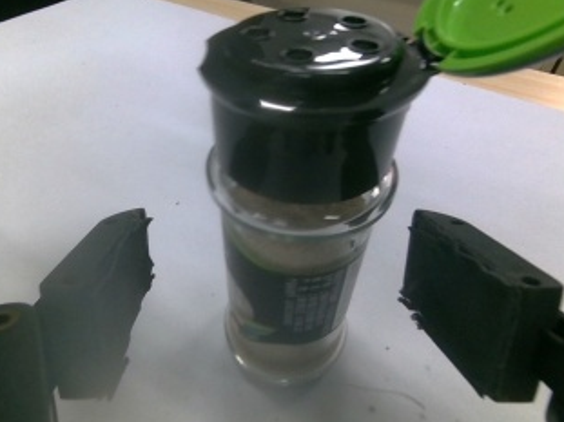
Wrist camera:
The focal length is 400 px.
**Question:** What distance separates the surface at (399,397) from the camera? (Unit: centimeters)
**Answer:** roughly 13.0 cm

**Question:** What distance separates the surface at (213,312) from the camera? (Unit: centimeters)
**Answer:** roughly 14.8 cm

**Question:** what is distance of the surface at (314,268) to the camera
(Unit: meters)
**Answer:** roughly 0.086 m

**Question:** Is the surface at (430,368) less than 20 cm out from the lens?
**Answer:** yes

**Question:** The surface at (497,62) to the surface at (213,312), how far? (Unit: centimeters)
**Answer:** roughly 11.9 cm

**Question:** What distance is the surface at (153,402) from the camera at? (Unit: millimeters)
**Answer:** roughly 123 mm

